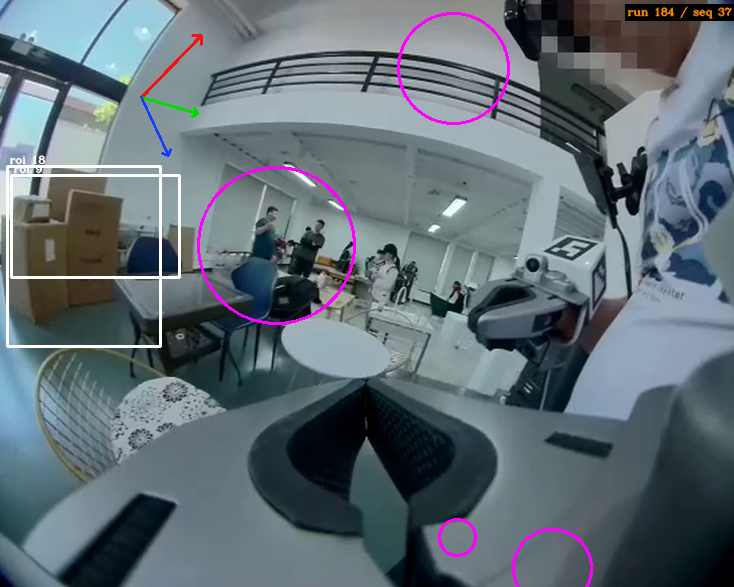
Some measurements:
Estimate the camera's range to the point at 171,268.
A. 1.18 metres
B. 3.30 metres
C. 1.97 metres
A
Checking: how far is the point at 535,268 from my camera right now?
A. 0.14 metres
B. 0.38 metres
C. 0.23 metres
C
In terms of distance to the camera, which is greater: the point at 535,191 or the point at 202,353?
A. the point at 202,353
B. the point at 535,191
B
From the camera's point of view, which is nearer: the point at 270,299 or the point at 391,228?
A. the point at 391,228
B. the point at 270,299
B
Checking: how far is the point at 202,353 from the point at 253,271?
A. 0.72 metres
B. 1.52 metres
A
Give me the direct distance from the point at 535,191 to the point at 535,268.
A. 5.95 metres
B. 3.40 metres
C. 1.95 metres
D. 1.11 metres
C
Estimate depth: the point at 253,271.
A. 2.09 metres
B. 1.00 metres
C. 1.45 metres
C
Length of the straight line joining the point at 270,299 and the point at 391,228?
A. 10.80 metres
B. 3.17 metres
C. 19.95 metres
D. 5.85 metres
B
